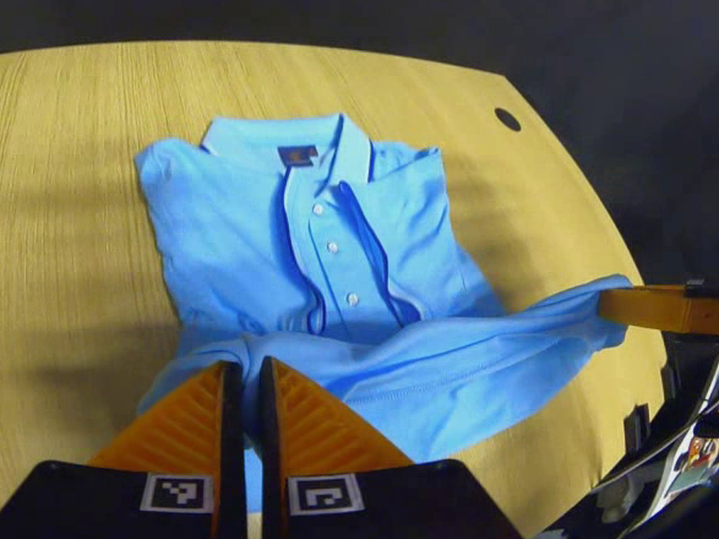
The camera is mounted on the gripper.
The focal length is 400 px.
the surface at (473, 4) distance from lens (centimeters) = 41.5
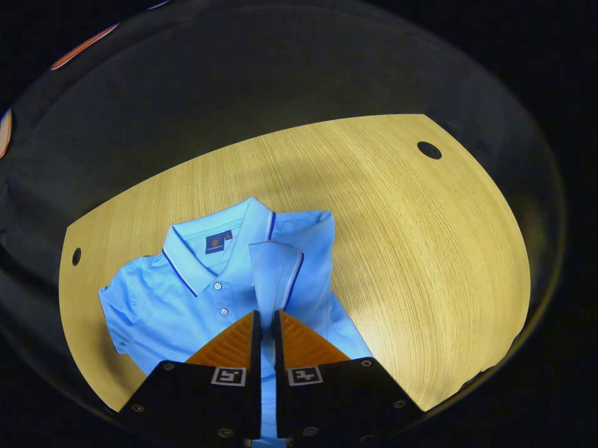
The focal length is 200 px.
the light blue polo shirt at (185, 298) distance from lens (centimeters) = 20.4
